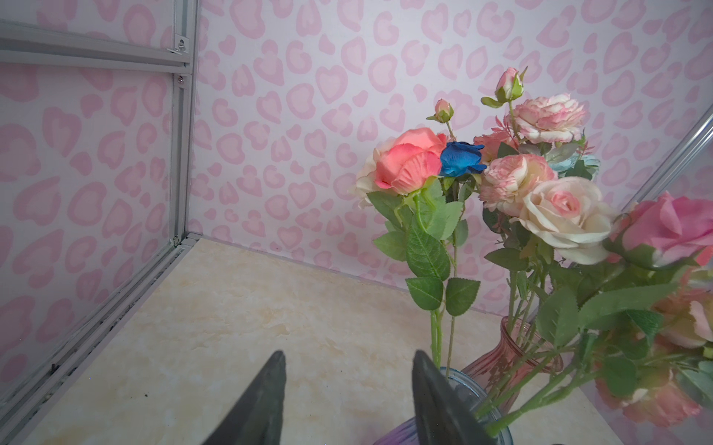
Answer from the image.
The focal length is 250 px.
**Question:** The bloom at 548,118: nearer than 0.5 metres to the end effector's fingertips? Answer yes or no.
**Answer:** Yes

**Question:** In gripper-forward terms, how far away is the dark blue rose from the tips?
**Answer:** About 0.214 metres

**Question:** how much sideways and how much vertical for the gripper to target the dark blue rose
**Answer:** Right 0.122 metres / up 0.024 metres

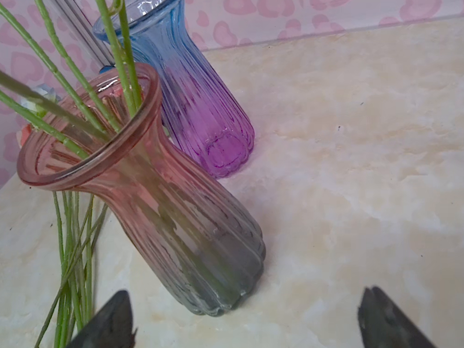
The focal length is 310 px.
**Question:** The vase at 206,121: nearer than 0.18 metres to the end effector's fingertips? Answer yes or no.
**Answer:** No

